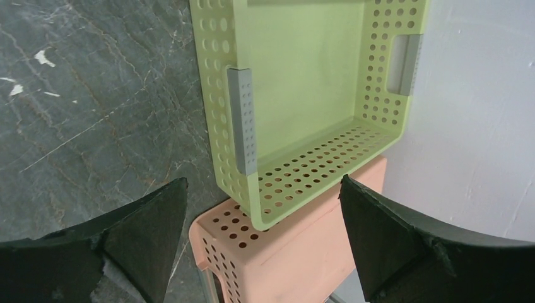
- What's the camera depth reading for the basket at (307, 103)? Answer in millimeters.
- 360 millimetres
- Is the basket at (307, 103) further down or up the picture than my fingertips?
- up
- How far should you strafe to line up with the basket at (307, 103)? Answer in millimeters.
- 56 millimetres right
